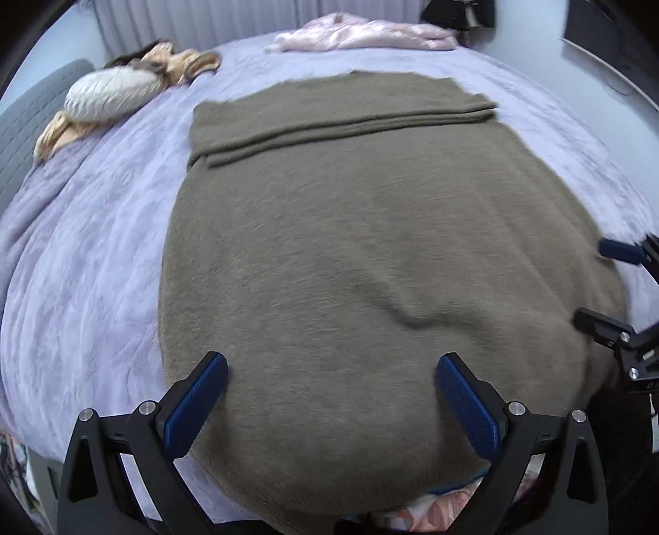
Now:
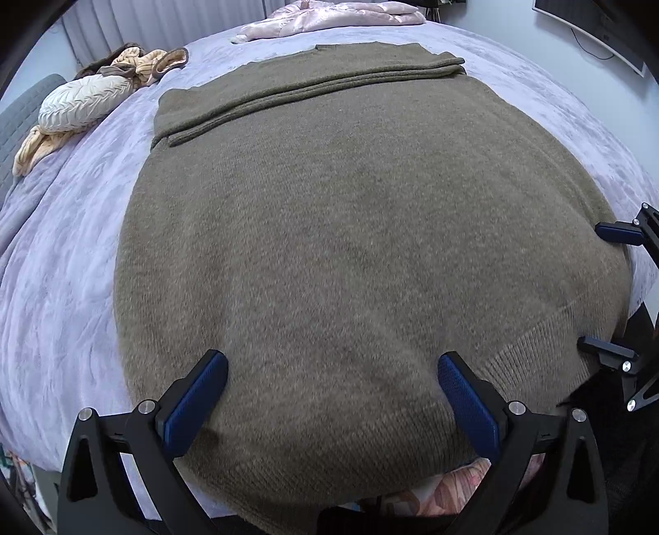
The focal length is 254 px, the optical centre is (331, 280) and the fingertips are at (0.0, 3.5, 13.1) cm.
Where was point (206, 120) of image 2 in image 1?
[247, 145]
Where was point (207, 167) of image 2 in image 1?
[253, 204]
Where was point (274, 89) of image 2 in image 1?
[316, 123]
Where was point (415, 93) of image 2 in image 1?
[450, 143]
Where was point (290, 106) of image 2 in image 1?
[332, 144]
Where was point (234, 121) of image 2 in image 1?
[277, 152]
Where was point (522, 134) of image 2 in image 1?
[545, 193]
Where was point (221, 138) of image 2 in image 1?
[264, 170]
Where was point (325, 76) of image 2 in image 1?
[366, 114]
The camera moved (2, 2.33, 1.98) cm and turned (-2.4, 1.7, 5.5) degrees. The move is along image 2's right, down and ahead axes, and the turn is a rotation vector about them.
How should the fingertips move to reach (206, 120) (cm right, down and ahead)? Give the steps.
Match in image 1: (247, 145)
Lens distortion: too large to triangulate
Depth by eye ≈ 19.5 cm
Right of the camera ≈ -12.5 cm
Down from the camera ≈ -16.0 cm
From the fingertips = (right, down, depth) − fingertips = (-12.5, -16.0, 19.5) − (0.0, 3.5, 13.1) = (-12.5, -19.5, 6.4) cm
Between the fingers? no
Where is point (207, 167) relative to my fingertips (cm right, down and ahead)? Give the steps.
Match in image 1: (253, 204)
Lens distortion: too large to triangulate
Depth by eye ≈ 15.6 cm
Right of the camera ≈ -9.0 cm
Down from the camera ≈ -8.2 cm
From the fingertips = (right, down, depth) − fingertips = (-9.0, -8.2, 15.6) − (0.0, 3.5, 13.1) = (-9.0, -11.7, 2.5) cm
Between the fingers? no
